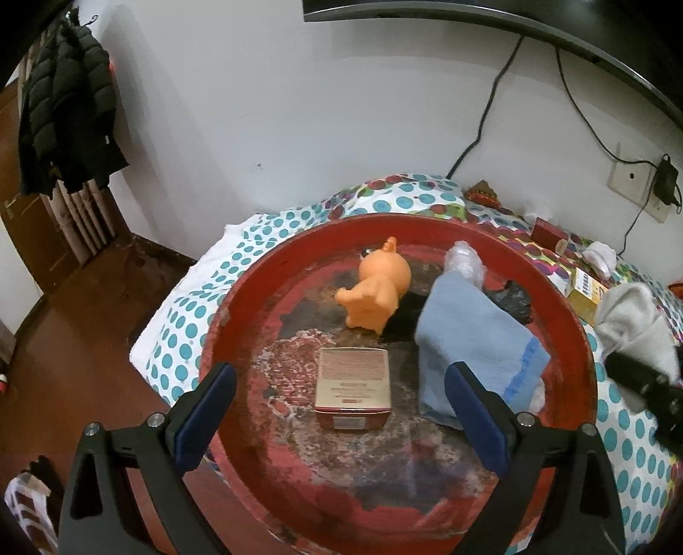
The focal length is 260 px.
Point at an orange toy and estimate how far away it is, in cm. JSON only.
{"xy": [371, 303], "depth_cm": 19.5}
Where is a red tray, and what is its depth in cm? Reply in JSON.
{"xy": [404, 488], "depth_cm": 13.2}
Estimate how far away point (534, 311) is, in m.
0.223
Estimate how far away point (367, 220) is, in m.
0.290
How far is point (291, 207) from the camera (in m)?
0.640
